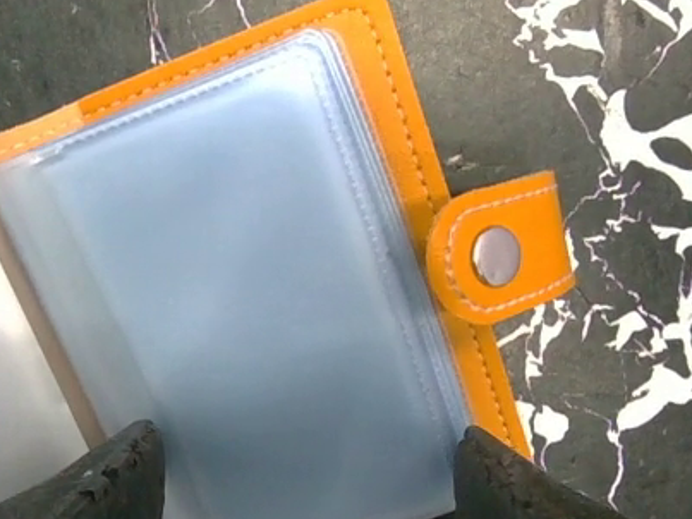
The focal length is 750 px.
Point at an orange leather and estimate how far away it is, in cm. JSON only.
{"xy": [515, 207], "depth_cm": 11.8}
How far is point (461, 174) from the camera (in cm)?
14.3
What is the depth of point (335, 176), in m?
0.132
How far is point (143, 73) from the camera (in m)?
0.136
